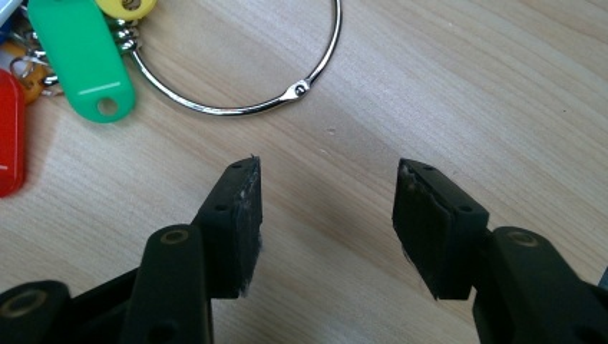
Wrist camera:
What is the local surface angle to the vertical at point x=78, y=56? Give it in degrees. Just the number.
78
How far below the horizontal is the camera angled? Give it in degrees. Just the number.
84
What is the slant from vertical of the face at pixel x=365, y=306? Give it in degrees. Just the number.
90
